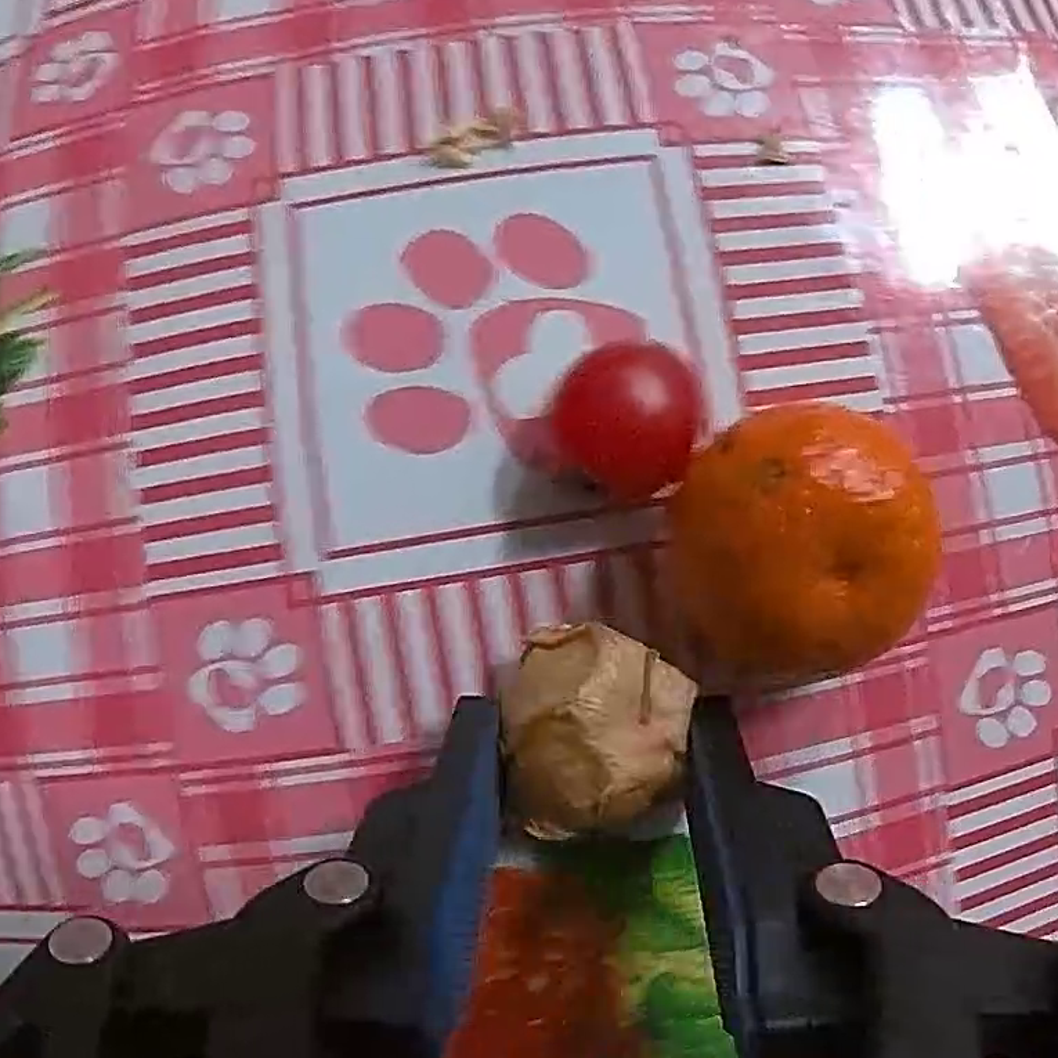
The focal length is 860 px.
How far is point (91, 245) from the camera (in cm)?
13.3
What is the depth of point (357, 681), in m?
0.130
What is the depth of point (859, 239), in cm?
14.8
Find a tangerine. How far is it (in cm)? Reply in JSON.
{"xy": [804, 522], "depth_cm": 10.6}
